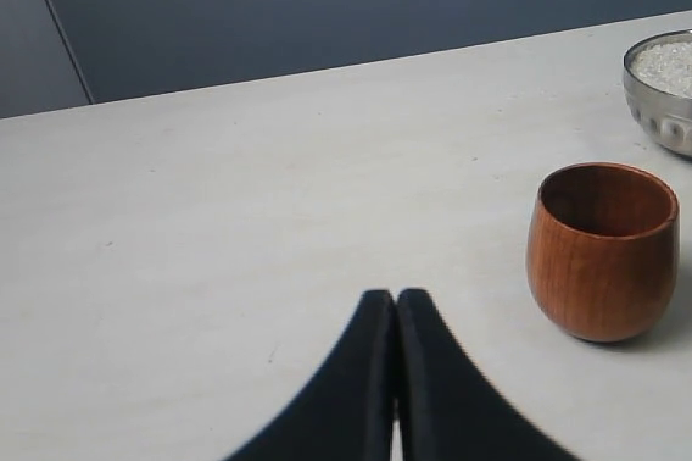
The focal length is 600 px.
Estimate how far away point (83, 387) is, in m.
0.336
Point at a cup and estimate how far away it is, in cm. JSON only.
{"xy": [602, 256], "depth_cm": 28.1}
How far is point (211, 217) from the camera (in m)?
0.461
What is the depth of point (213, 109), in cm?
62.6
